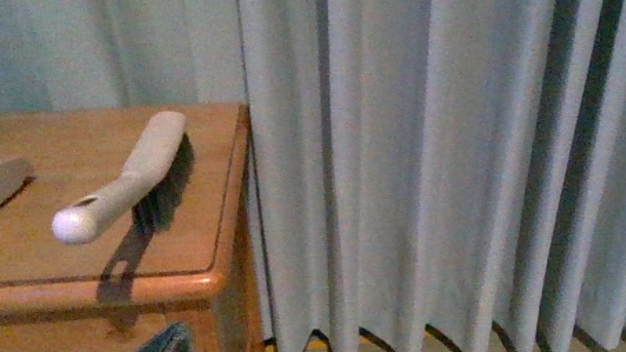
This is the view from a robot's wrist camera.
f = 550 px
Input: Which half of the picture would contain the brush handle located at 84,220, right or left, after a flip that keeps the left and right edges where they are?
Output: left
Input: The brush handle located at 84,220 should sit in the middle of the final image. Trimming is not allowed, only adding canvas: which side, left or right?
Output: left
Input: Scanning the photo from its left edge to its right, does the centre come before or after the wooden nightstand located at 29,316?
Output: after
